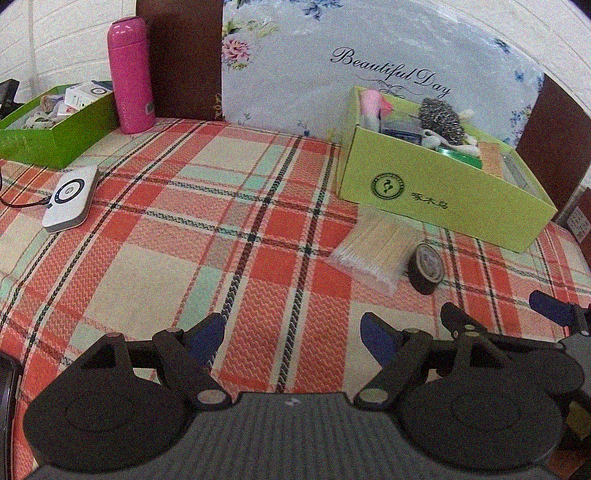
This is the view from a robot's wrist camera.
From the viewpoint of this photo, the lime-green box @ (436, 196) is 25.9 centimeters away.
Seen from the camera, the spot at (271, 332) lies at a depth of 19.1 centimeters.
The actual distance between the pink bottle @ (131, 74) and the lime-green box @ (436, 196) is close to 44.4 centimeters.
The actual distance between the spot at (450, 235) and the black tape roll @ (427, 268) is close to 9.4 centimeters.
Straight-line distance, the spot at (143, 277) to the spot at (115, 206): 10.3 centimeters.
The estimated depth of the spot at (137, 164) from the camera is 29.4 centimeters.
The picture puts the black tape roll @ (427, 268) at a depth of 22.4 centimeters.
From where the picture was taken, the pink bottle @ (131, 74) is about 29.5 centimeters away.
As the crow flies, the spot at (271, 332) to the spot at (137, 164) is 26.5 centimeters.
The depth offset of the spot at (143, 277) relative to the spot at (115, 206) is -4.3 centimeters.
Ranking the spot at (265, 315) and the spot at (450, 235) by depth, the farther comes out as the spot at (450, 235).
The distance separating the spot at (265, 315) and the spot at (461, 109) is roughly 38.9 centimeters.
